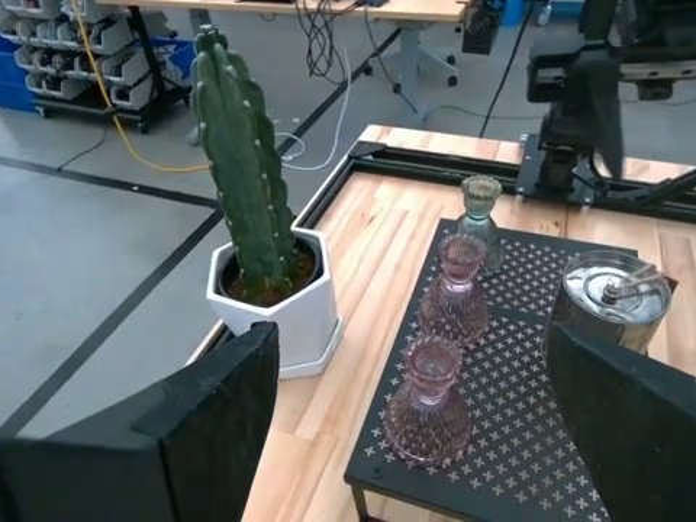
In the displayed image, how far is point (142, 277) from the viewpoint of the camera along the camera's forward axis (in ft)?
6.631

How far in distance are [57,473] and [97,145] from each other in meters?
3.322

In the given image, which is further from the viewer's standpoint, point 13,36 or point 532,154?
point 13,36

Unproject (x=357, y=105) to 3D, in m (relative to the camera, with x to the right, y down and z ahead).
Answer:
(0.067, -1.014, 3.063)

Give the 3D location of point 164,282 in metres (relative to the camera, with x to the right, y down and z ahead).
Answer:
(-0.759, 0.088, 1.996)

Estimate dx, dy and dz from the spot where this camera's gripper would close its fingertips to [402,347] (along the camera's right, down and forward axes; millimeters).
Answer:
(33, 58, 313)

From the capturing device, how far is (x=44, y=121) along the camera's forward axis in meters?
3.241

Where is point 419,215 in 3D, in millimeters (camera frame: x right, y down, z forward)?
(122, -77, 786)

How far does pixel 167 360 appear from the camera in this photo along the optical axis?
5.549 ft

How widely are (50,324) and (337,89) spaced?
2264mm

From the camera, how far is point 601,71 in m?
0.291

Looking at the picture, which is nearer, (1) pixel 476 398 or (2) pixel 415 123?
(1) pixel 476 398

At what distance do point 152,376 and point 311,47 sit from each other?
2759mm

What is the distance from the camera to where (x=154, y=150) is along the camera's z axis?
2834 millimetres

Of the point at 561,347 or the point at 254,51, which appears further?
the point at 254,51

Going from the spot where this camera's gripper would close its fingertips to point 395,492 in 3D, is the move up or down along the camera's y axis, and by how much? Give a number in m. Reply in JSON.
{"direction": "down", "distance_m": 0.145}

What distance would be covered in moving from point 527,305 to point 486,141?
0.575m

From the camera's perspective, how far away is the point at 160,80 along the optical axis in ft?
9.887

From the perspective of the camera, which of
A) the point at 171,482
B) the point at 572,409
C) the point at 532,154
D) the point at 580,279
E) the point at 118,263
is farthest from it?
the point at 118,263

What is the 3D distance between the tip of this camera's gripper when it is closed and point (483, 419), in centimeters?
29.1

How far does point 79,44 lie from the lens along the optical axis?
2.830 m

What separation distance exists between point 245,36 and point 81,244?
2.753 metres

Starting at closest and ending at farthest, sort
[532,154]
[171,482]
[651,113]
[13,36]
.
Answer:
1. [171,482]
2. [532,154]
3. [651,113]
4. [13,36]

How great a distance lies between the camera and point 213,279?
1.666 ft

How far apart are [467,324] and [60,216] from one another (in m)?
2.524

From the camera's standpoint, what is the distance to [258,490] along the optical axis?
0.474 metres

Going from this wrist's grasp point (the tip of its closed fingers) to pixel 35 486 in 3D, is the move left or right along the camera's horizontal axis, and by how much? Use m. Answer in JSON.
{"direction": "left", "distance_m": 0.043}
